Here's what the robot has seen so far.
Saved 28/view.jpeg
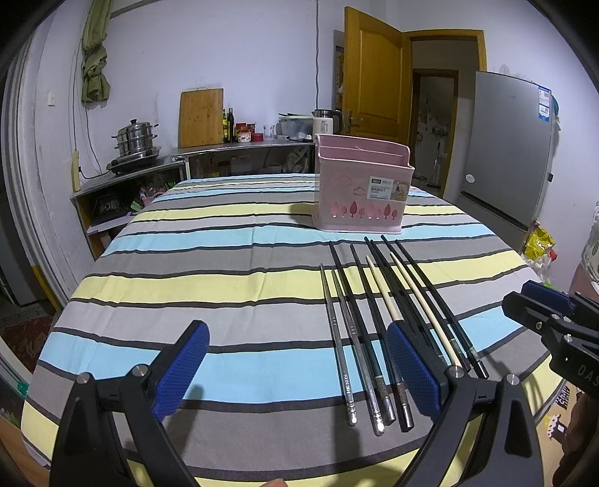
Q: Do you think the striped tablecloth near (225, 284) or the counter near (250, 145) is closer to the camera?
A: The striped tablecloth
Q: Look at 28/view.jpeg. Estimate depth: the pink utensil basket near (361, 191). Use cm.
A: Roughly 31.5 cm
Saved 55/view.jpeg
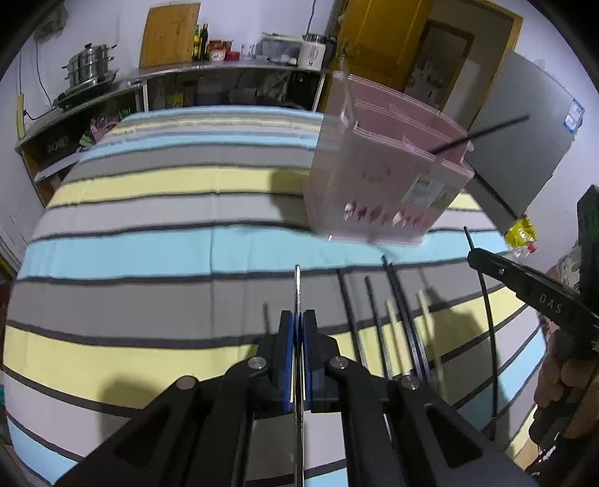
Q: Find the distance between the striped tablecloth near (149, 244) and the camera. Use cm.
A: Roughly 17.4 cm
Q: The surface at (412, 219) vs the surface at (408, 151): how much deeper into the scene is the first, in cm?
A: Roughly 7.0 cm
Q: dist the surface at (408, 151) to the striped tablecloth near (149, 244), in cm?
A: Roughly 22.7 cm
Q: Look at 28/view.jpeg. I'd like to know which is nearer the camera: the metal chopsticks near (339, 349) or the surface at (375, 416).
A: The surface at (375, 416)
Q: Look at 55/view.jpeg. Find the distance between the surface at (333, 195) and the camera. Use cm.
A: Roughly 18.9 cm
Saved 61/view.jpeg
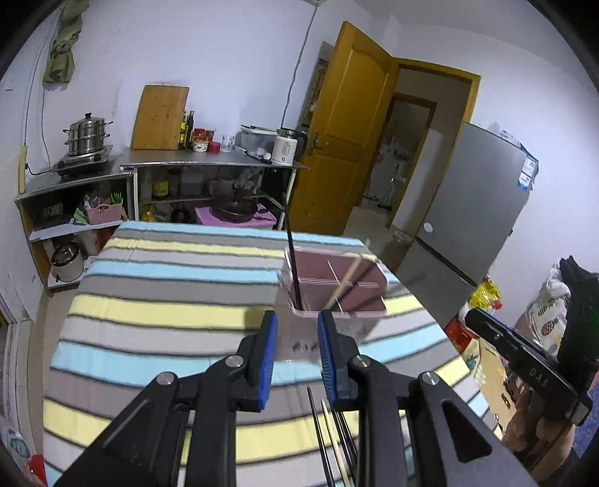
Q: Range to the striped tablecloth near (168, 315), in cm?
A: Roughly 31.9 cm
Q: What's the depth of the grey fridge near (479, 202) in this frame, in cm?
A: Roughly 88.5 cm
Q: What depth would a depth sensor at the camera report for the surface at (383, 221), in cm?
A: Roughly 332.8 cm
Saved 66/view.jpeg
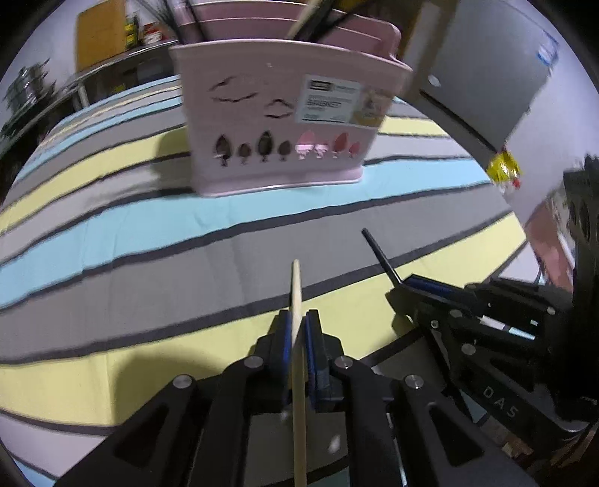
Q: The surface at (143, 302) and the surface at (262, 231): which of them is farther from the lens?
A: The surface at (262, 231)
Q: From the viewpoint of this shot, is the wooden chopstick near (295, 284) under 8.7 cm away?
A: No
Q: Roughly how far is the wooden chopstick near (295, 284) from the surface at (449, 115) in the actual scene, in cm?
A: Roughly 117.6 cm
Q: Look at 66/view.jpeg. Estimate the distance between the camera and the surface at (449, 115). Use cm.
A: Roughly 75.3 cm
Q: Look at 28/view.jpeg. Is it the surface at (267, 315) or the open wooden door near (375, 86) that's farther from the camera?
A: The open wooden door near (375, 86)
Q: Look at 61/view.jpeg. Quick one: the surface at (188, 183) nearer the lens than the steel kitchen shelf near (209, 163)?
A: No
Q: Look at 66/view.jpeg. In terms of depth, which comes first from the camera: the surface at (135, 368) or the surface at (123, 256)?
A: The surface at (135, 368)
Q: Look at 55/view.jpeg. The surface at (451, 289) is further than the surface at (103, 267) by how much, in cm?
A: Roughly 6.9 cm
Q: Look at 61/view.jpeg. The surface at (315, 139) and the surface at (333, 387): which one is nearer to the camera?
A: The surface at (333, 387)
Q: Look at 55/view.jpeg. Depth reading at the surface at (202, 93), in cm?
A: Roughly 107.5 cm
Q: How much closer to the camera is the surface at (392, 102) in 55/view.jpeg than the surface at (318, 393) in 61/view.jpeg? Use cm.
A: 9.5 cm
